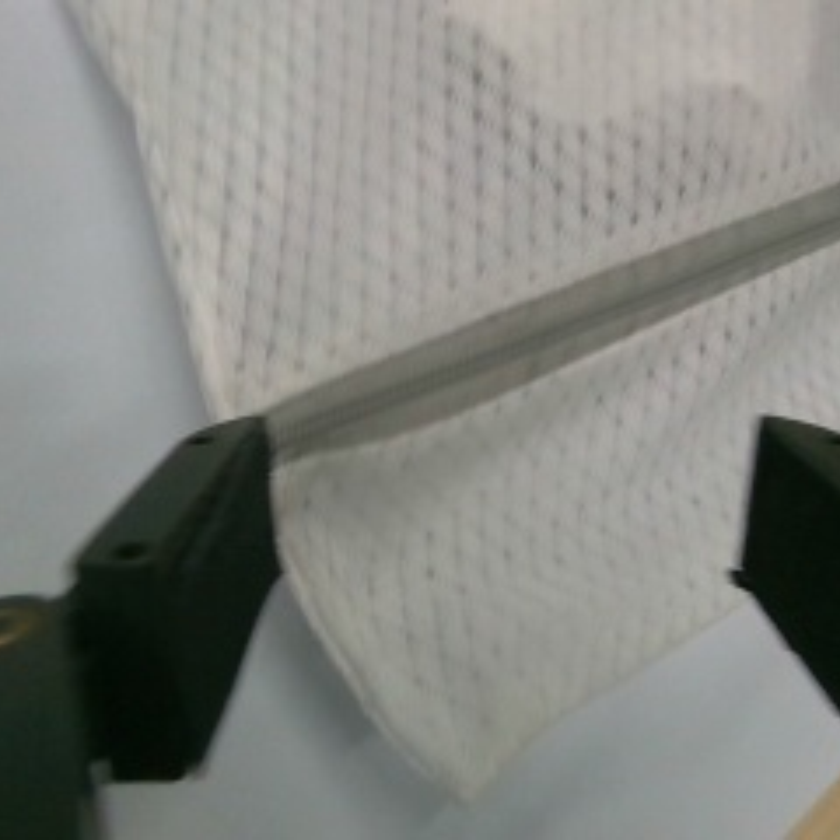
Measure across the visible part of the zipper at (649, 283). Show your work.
True size ≈ 1.5 cm
Edge pixels: (639, 258), (662, 316)
Apparent size = sqrt((662 - 639)^2 + (316 - 258)^2) = 62 px
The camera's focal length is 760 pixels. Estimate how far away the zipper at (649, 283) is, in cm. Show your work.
Distance = focal length * true size / apparent size = 760 * 1.5 / 62 = 18.4 cm
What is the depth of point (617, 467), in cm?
17.3
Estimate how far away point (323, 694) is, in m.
0.14
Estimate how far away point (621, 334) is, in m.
0.18
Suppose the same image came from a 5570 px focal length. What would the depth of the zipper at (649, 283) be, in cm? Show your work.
Distance = focal length * true size / apparent size = 5570 * 1.5 / 62 = 134.8 cm
